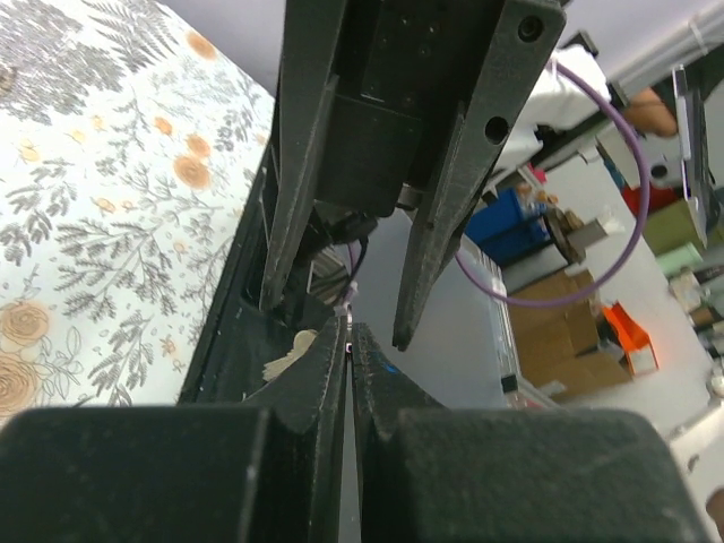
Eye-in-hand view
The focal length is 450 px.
How far is the spot at pixel 401,186 from me, looking through this camera? In centimeters, please. Just the number. 19.6
I need to know: is the spot at pixel 596,213 nearer the camera than the spot at pixel 145,127 is? Return a boolean. false
Please report the distance between the lens and the spot at pixel 243,303. In centimeters, please. Just the number. 42.5
Quick one: depth of the spot at pixel 354,308? In centimeters, please. Just the number. 54.5
Say whether the spot at pixel 120,172 sits closer to the lens than the spot at pixel 519,338 does. Return a boolean. true
How far is it from the spot at pixel 401,186 over to the spot at pixel 145,127? In centimeters, please. Just the number. 34.3
